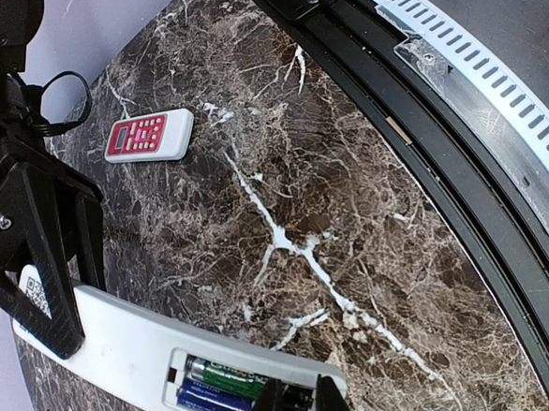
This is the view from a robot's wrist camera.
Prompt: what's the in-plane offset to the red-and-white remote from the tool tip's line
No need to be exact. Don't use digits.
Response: left: one hundred forty-six millimetres, then up: forty-one millimetres

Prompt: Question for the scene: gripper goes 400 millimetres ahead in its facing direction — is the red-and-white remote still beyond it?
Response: no

